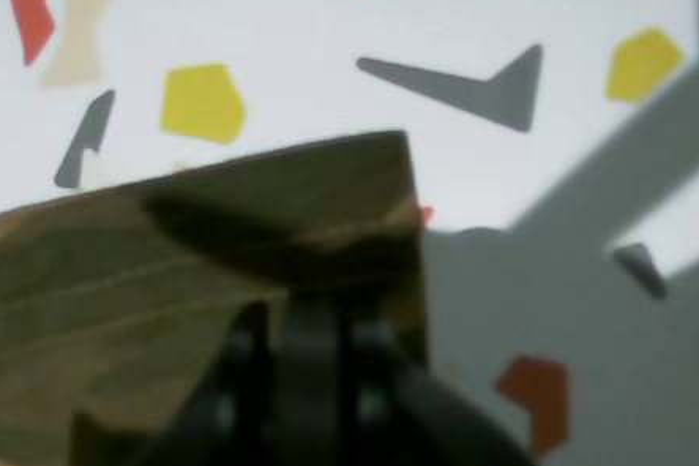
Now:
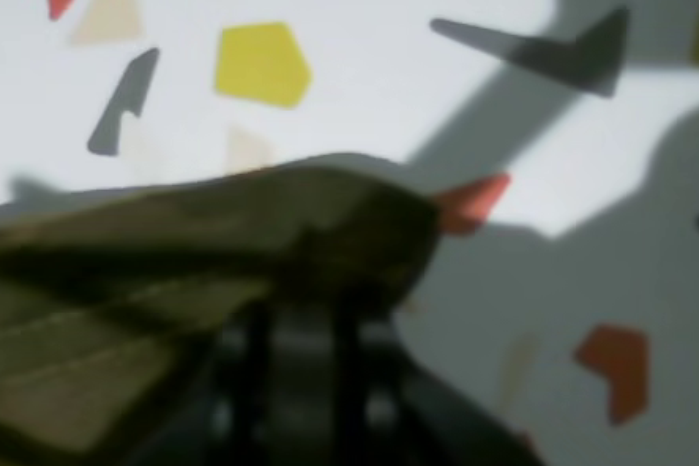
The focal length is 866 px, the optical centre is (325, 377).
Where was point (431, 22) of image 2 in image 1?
[358, 61]
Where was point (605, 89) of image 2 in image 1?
[521, 124]
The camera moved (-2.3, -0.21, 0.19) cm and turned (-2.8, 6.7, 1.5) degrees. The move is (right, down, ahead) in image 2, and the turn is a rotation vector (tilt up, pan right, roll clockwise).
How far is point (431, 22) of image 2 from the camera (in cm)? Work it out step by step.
Match in image 1: (358, 61)
Lens distortion: small
Without the rotation = (358, 61) rotated by (2.8, -6.7, -1.5) degrees = (247, 12)
Disparity in x = 247 - 431 = -184 px
Pixels from centre = 247 - 325 = -78 px
Depth = (focal length × move right - pixels from centre × move ahead) / disparity = (866 × (-2.3) - (-78) × 0.19) / (-184) = (-1991.8 - (-14.82)) / (-184) = -1976.98 / (-184) = 10.7 cm
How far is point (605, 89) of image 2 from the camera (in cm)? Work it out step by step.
Match in image 1: (521, 124)
Lens distortion: small
Without the rotation = (521, 124) rotated by (2.8, -6.7, -1.5) degrees = (412, 79)
Disparity in x = 412 - 605 = -193 px
Pixels from centre = 412 - 325 = 87 px
Depth = (focal length × move right - pixels from centre × move ahead) / disparity = (866 × (-2.3) - 87 × 0.19) / (-193) = (-1991.8 - 16.53) / (-193) = -2008.33 / (-193) = 10.4 cm
